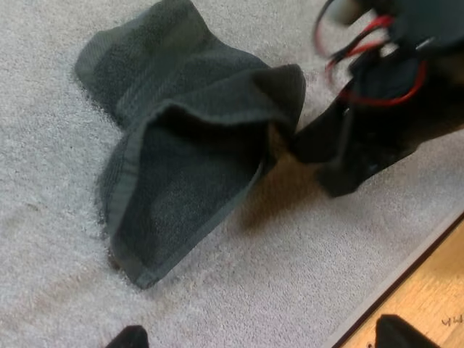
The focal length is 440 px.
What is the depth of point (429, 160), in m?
0.441
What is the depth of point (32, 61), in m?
0.339
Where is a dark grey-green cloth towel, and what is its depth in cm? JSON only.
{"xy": [193, 101], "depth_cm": 34.5}
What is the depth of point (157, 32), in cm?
37.1
